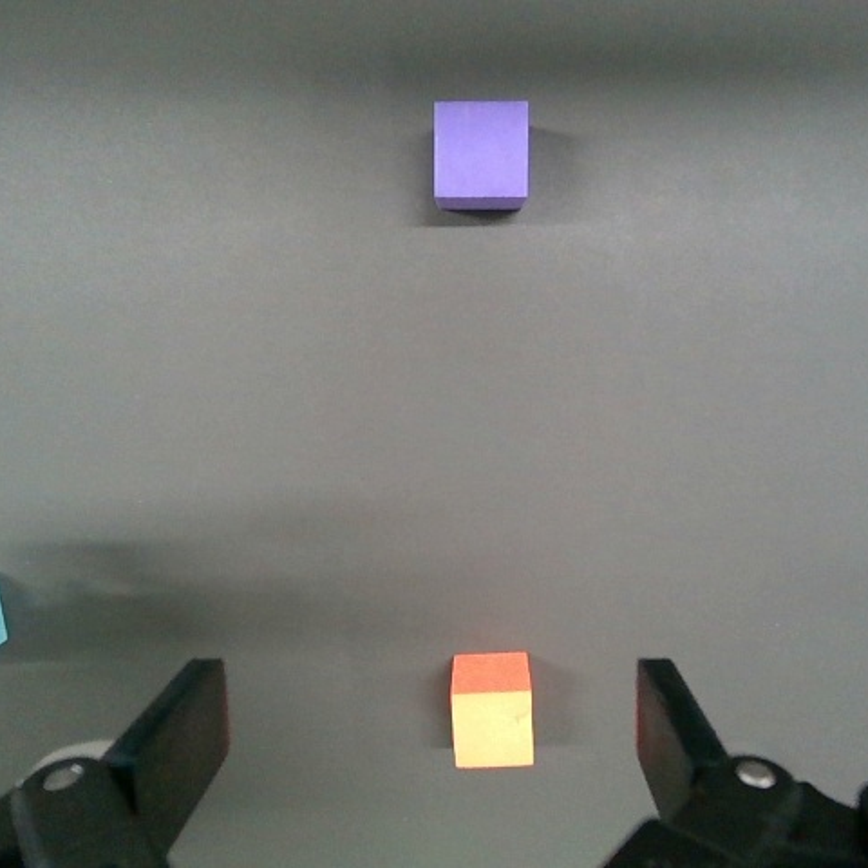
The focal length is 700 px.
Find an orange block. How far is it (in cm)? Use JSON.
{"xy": [490, 709], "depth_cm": 52.1}
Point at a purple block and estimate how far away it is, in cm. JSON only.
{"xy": [481, 152], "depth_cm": 45.7}
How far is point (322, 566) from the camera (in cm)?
56.8
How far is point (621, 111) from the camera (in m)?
0.502
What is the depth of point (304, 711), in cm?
59.2
